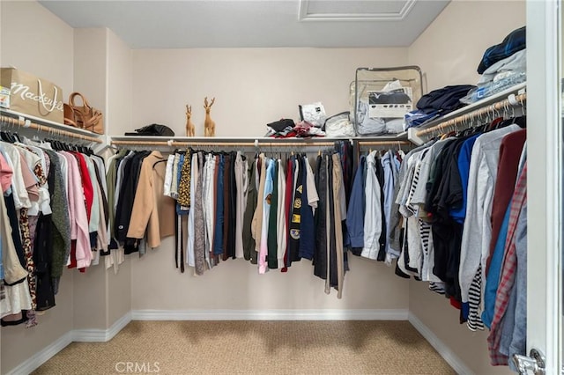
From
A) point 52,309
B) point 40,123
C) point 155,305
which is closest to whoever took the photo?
point 40,123

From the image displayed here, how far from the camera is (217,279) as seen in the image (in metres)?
2.60

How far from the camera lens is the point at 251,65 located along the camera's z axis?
260cm

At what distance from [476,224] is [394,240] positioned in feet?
2.67

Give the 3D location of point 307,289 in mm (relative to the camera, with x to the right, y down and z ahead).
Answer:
(242, 981, 2592)

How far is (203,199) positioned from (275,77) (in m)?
1.36

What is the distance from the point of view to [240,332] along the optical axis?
7.73 ft

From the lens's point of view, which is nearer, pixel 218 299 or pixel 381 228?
pixel 381 228

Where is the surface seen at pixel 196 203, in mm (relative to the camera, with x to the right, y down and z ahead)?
(-683, 131, 2160)

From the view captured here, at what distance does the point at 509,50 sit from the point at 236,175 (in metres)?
1.77

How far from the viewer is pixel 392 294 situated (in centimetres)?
259

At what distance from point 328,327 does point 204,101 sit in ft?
7.80

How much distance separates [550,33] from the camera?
594 millimetres

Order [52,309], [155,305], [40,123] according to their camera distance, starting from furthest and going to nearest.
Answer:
1. [155,305]
2. [52,309]
3. [40,123]

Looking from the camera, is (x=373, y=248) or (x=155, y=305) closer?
(x=373, y=248)

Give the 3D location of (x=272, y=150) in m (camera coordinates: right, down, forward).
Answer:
(-0.08, -0.34, 2.46)

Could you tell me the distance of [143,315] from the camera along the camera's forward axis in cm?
258

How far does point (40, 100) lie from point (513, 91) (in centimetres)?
252

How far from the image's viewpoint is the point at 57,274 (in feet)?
5.26

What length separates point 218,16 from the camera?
2.13m

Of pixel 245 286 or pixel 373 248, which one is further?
pixel 245 286

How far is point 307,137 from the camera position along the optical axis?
88.0 inches

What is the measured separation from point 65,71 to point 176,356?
2443mm
